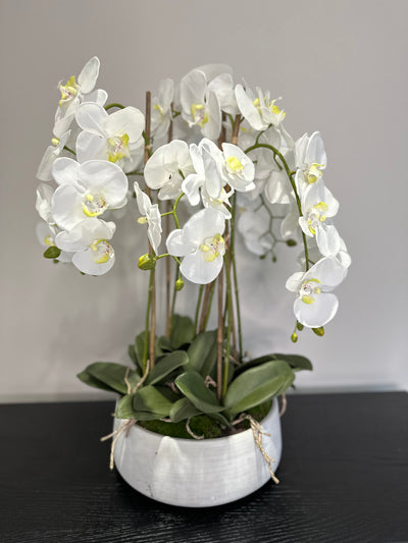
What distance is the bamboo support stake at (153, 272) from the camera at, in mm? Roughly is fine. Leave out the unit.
1004
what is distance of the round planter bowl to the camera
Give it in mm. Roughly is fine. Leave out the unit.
1036
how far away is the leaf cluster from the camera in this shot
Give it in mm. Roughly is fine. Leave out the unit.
1040
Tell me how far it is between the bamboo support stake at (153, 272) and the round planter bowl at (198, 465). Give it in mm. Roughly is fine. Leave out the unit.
291
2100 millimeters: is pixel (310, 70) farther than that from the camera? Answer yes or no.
No
